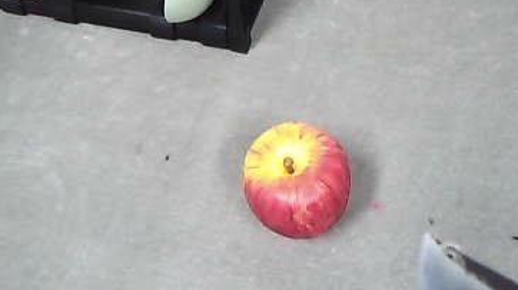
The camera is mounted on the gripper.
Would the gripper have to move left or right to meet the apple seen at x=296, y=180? The answer is right.
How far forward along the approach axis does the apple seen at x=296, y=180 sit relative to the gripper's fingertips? Around 10 in to go.
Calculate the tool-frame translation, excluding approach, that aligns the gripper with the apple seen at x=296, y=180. Move the gripper 2 in to the right and 4 in down.
